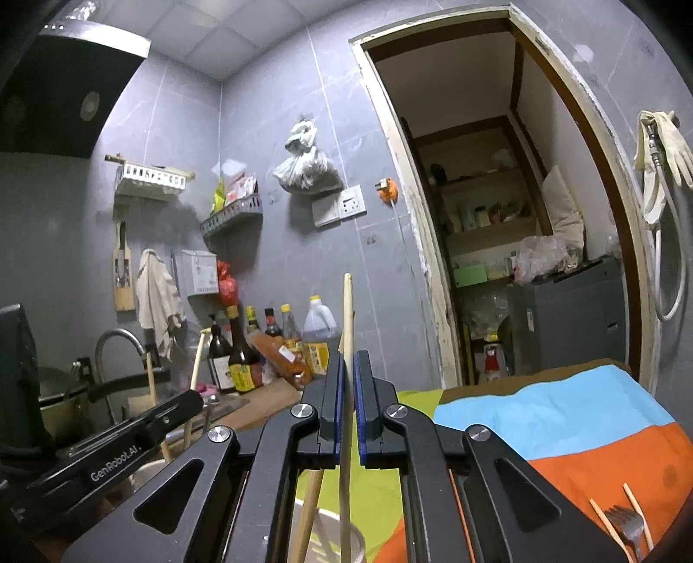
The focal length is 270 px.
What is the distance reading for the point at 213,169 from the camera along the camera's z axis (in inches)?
39.62

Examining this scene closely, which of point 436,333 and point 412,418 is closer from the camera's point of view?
point 412,418

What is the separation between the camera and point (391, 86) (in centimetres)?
137.7

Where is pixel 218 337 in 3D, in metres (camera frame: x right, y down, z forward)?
(-0.405, 0.157, 0.787)

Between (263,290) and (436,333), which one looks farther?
(263,290)

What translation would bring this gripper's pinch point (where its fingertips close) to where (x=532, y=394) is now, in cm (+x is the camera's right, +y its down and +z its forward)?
(28.9, 12.6, 18.0)

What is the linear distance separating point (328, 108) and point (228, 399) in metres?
1.007

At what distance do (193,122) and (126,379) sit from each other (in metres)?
1.151

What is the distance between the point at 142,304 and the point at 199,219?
435mm

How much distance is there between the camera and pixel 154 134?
0.724 meters

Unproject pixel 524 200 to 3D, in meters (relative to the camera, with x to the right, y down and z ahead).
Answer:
(1.334, -0.658, 1.560)

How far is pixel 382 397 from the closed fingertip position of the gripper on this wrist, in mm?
42

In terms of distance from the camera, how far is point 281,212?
0.880 m

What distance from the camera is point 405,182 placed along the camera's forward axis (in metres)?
0.704

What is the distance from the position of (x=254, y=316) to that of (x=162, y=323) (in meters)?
0.334

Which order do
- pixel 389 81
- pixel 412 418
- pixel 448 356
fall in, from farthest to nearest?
pixel 389 81
pixel 448 356
pixel 412 418

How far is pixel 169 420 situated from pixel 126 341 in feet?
2.342

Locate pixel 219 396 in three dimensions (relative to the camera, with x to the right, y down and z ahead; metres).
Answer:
(-0.390, 0.336, 0.722)

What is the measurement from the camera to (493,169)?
1.617m

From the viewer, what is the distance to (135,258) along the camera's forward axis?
0.656 meters

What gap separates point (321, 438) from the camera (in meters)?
0.072

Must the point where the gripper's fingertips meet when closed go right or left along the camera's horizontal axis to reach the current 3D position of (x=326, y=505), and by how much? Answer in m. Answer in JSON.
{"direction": "left", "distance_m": 0.021}

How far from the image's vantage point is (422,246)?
69.8cm

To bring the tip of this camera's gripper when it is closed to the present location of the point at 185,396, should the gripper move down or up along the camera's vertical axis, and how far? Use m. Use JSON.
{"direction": "down", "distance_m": 0.038}

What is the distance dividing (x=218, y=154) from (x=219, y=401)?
105.4 cm

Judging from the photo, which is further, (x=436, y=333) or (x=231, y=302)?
(x=231, y=302)

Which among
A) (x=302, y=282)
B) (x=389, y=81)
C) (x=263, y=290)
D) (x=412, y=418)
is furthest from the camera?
(x=389, y=81)
